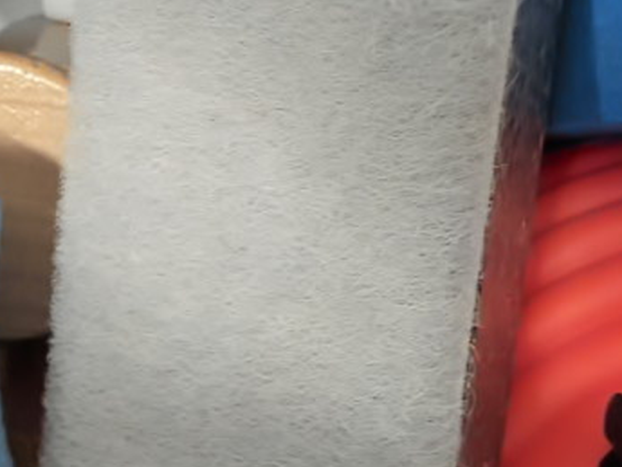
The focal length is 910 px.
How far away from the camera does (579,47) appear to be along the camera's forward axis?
107 mm

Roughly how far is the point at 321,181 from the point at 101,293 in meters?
0.029

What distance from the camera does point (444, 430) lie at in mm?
94

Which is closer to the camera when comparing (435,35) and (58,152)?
(435,35)

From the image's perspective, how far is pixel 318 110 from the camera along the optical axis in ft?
0.290

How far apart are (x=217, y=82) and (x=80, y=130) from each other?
19 millimetres

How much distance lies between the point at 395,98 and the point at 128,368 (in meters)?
0.041

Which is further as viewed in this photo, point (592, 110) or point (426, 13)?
point (592, 110)

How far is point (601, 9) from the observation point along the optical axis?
0.340 ft

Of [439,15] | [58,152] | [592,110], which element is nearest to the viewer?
[439,15]

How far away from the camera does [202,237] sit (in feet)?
0.311

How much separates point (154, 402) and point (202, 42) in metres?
0.039

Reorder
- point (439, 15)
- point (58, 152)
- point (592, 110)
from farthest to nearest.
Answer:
point (58, 152) → point (592, 110) → point (439, 15)

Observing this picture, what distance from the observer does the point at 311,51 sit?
0.088m

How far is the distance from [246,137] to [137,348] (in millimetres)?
27

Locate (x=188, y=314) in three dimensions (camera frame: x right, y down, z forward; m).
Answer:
(-0.013, 0.009, 0.097)

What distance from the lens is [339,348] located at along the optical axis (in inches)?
3.67

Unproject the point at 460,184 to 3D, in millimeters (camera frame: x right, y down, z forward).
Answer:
(14, -5, 88)

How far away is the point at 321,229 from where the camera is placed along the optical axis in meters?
0.091

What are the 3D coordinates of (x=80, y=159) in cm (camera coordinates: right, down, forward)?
(-2.6, -0.8, 10.1)

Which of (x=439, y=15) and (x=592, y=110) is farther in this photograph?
(x=592, y=110)

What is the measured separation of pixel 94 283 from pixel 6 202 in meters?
0.038

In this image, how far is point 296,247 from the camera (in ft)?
0.301
